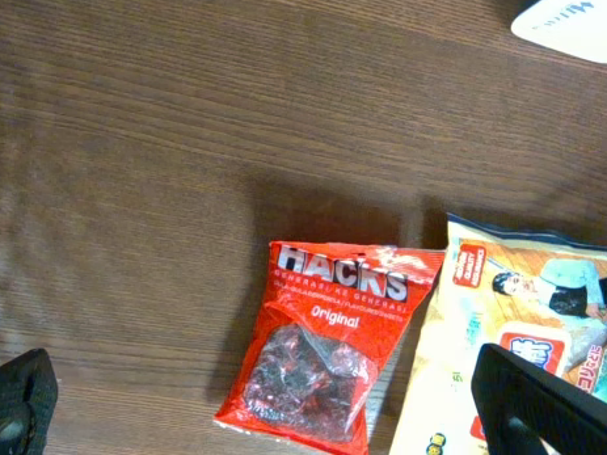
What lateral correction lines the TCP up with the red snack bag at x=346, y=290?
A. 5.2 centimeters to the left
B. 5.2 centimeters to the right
B
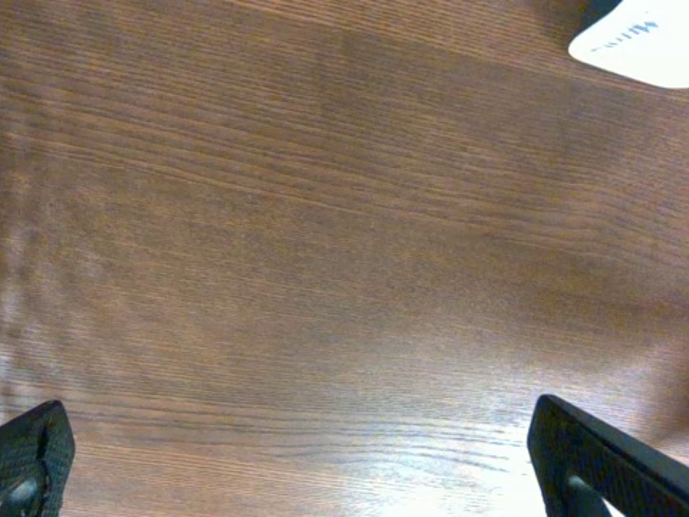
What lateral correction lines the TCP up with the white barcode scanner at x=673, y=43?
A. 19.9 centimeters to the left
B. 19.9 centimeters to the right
B
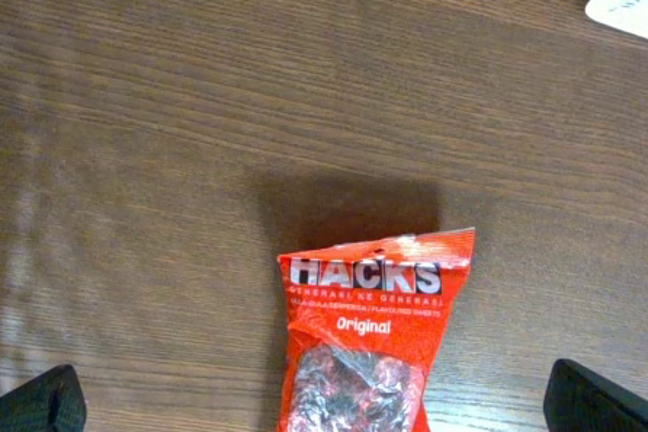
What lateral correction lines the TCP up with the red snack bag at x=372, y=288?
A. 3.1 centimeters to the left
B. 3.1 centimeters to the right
B
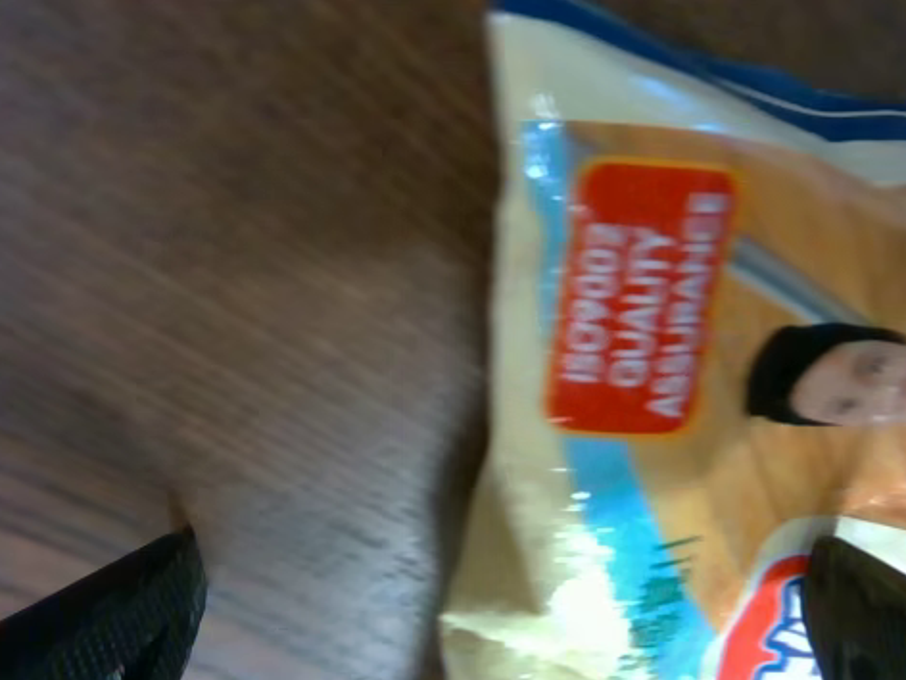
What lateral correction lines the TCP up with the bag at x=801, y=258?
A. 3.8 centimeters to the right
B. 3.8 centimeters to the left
A
